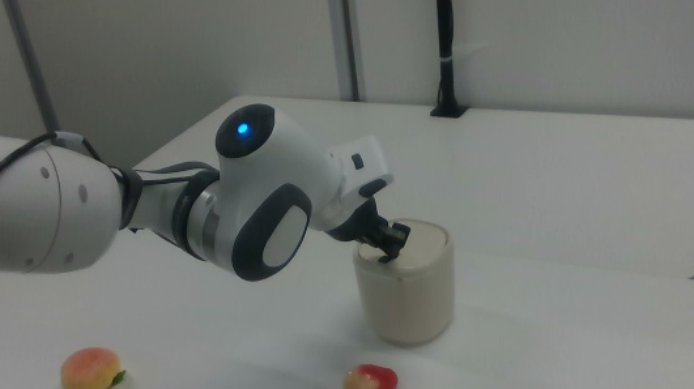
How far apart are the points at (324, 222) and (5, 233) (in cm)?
39.4
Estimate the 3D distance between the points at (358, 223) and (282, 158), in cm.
17.6
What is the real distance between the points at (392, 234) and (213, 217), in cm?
25.7
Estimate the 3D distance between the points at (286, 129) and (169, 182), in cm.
15.0
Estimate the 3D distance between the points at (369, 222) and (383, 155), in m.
0.096
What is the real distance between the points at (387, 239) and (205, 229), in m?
0.296
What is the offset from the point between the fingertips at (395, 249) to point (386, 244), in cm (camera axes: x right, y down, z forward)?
-1.6, -0.5, -4.8
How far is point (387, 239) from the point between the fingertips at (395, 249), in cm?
5.4
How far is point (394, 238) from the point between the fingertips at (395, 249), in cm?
9.6
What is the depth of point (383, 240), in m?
1.049
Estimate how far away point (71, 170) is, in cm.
63.6
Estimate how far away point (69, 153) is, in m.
0.653
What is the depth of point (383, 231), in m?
0.988
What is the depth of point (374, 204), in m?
0.968
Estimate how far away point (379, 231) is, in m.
0.981
